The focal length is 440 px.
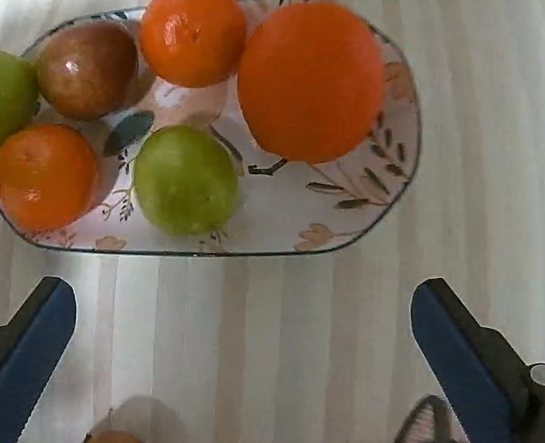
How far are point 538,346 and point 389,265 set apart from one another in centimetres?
12.0

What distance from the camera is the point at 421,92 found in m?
0.27

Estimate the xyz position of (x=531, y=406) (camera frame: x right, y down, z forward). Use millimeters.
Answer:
(49, 36, 67)

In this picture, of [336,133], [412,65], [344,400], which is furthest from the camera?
[412,65]

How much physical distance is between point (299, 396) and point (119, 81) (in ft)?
0.69

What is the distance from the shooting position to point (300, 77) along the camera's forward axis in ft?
0.63

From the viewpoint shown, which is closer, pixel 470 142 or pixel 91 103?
pixel 91 103

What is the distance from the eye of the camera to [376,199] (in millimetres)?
234

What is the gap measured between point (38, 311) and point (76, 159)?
0.15 meters

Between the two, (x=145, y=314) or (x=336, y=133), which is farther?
(x=145, y=314)

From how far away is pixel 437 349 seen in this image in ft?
0.32

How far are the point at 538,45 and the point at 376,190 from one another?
18.3cm

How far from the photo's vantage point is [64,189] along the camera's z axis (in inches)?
8.52

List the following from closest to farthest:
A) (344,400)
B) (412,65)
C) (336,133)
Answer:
(336,133) → (344,400) → (412,65)

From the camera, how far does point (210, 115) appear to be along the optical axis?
0.26 metres

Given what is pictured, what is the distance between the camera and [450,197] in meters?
0.26

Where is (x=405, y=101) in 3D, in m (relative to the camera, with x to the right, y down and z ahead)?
(0.078, -0.067, 0.238)

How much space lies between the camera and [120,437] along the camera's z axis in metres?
0.22

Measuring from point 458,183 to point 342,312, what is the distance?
0.10 m

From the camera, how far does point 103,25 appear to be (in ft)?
0.72

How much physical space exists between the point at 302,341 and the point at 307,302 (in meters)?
0.02

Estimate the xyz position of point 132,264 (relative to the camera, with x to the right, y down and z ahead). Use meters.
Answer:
(-0.085, 0.028, 0.259)

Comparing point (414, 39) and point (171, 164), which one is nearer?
point (171, 164)
